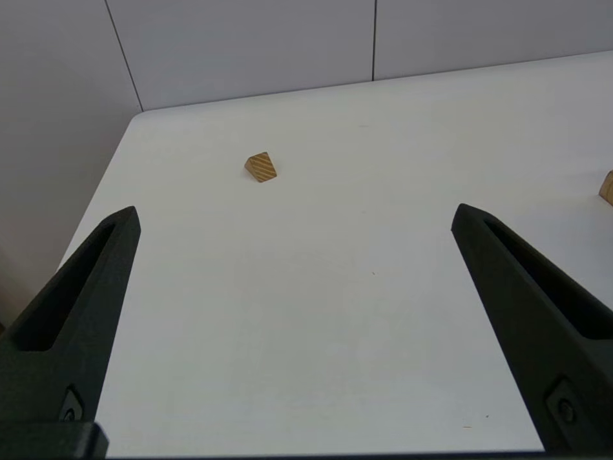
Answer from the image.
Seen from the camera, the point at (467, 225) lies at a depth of 12.0 centimeters.
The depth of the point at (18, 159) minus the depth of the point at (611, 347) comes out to 64.5 centimeters.
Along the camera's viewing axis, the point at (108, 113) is 68.8 centimeters out.
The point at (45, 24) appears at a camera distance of 58.7 centimeters.
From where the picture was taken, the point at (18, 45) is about 60.0 centimeters away.
